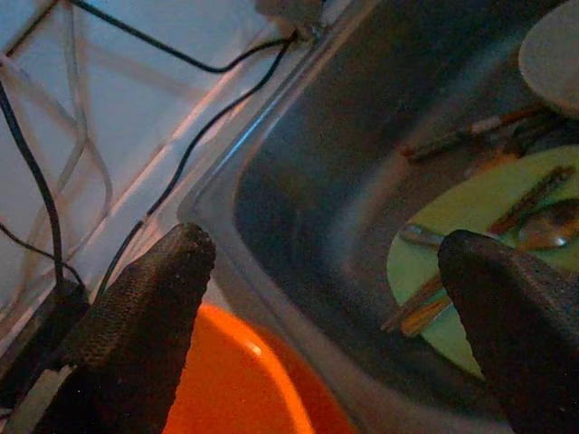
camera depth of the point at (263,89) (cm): 42.2
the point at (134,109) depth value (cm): 40.0
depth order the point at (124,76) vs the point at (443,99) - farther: point at (443,99)
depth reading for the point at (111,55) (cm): 36.5
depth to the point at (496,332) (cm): 7.9
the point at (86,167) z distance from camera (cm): 39.7
